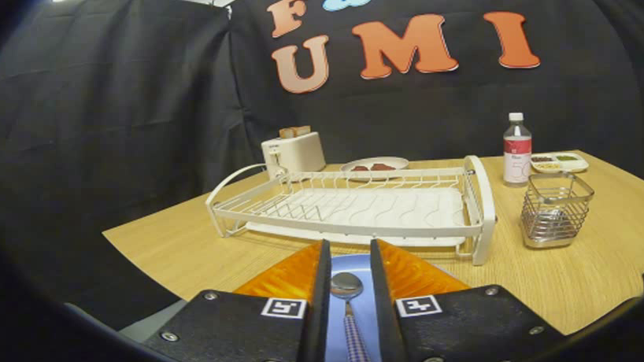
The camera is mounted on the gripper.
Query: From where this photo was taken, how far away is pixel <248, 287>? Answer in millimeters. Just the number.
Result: 100
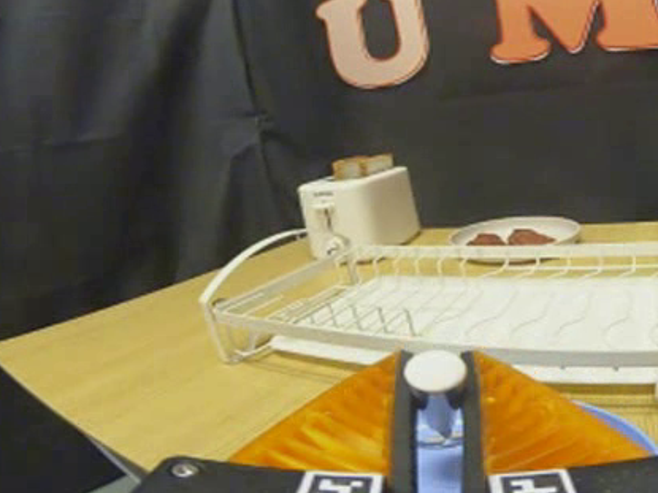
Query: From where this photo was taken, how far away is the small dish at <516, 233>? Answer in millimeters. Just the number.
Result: 756
